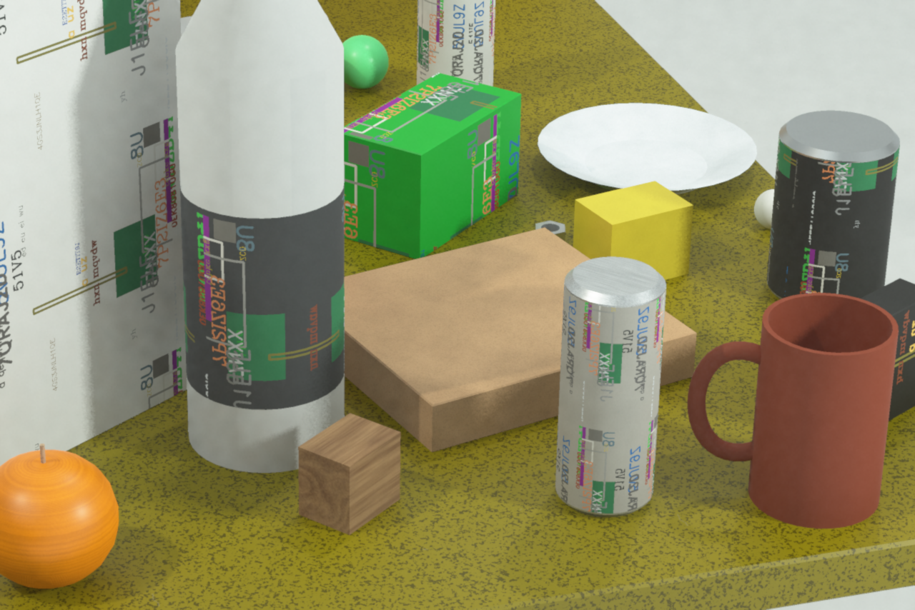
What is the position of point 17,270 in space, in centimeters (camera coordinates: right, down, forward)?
(-23.2, -1.8, 132.6)

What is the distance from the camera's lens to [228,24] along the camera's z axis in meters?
1.281

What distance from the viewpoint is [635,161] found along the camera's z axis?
1.761 metres

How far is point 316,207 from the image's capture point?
1.324 metres

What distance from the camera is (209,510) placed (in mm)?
1348

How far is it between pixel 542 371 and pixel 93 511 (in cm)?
29.8

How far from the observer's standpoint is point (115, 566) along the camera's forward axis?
1.298 m

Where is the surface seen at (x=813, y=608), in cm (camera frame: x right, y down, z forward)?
(39.9, 34.0, 281.7)

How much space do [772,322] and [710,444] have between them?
0.245ft

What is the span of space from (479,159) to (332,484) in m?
0.392

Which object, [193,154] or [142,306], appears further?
[142,306]

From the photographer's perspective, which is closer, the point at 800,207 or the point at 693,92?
the point at 800,207

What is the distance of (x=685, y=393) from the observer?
4.832 feet

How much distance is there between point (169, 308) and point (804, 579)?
1.279 ft

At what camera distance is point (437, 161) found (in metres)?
1.608

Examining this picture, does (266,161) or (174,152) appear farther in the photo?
(174,152)

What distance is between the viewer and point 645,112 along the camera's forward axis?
5.944ft
